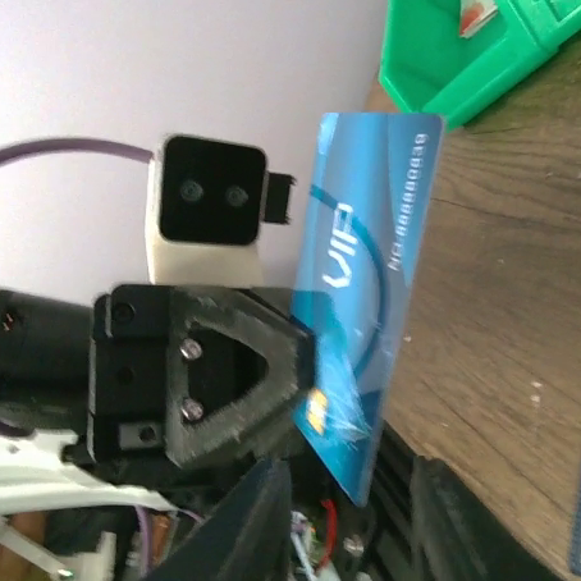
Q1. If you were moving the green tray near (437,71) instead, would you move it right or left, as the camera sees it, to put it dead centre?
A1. left

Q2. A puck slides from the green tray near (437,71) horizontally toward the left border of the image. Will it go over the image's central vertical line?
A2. yes

